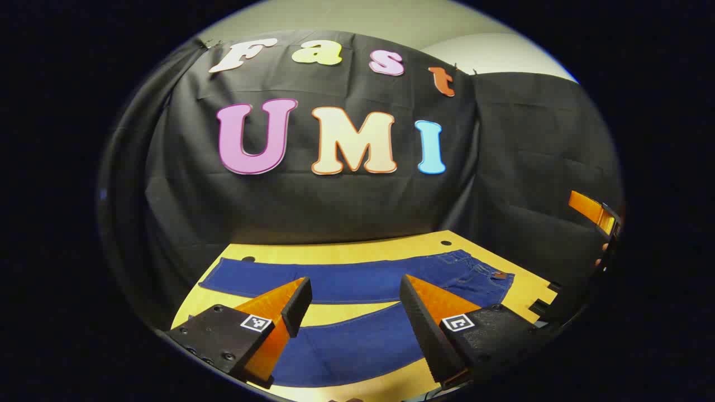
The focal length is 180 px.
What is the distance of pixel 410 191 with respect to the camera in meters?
0.794

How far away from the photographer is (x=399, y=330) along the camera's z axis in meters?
0.261

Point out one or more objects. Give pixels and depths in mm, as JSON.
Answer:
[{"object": "waist", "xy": [480, 273], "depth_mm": 423}, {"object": "desk", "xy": [357, 252], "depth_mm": 649}, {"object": "jeans", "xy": [357, 282], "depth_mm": 445}]

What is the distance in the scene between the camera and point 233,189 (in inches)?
24.67

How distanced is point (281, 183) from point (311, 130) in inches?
10.86

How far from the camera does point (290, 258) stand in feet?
1.870

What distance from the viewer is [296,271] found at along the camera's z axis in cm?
48.0

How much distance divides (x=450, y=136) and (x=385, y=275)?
2.787 feet

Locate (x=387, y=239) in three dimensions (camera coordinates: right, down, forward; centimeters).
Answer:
(14.0, 18.0, 77.9)

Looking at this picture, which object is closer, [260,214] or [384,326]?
[384,326]

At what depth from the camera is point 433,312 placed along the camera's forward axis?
75mm

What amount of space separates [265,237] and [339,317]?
0.518m

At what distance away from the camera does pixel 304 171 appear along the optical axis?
679mm

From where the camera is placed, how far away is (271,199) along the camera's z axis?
664 mm

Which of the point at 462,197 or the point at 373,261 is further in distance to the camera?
the point at 462,197

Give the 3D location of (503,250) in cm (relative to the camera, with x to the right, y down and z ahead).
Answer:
(74.7, 26.7, 65.8)

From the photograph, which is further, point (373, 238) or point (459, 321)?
point (373, 238)

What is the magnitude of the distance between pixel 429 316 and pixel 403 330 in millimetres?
295
